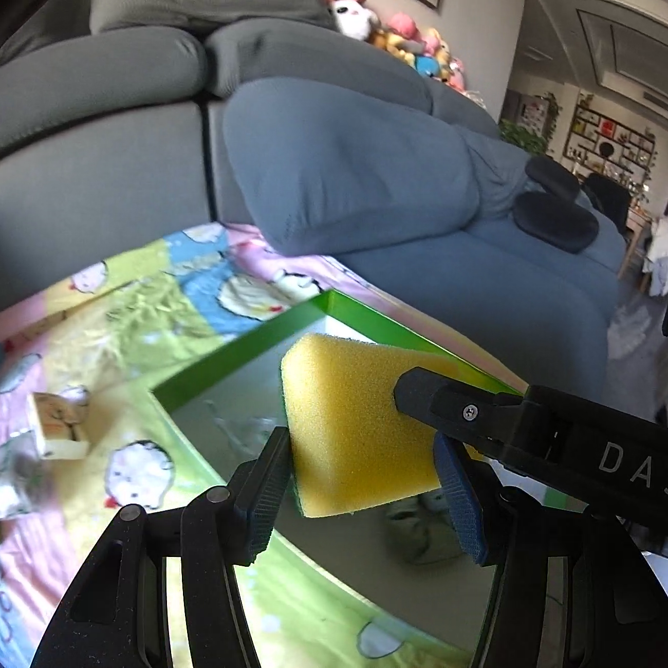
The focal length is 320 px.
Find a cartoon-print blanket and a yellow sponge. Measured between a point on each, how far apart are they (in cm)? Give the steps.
Cartoon-print blanket: at (112, 330), depth ≈ 34.1 cm
Yellow sponge: at (361, 453), depth ≈ 11.2 cm
Difference in the image plane ≈ 35.9 cm
Depth difference = 34.1 − 11.2 = 22.9 cm
Straight-line distance = √(difference in the image plane² + depth difference²) = √(35.9² + 22.9²) = 42.6 cm
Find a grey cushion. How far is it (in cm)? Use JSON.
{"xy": [147, 188], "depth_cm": 42.6}
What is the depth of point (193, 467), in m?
0.227
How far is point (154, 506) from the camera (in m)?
0.194
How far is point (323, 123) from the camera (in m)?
0.445
